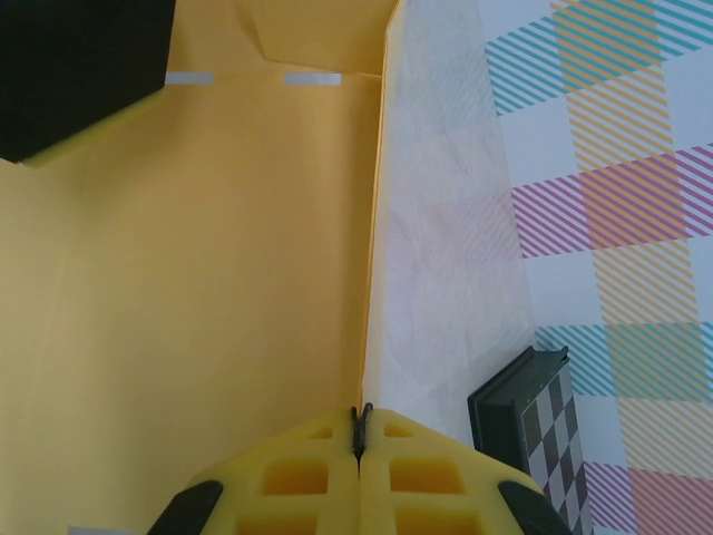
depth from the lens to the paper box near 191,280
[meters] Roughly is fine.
0.13 m

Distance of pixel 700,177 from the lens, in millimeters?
420 mm

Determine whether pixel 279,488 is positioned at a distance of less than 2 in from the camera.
nope

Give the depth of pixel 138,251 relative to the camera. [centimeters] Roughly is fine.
13 cm

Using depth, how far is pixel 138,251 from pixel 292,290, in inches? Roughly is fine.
2 in

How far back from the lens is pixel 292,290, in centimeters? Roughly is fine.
13 cm

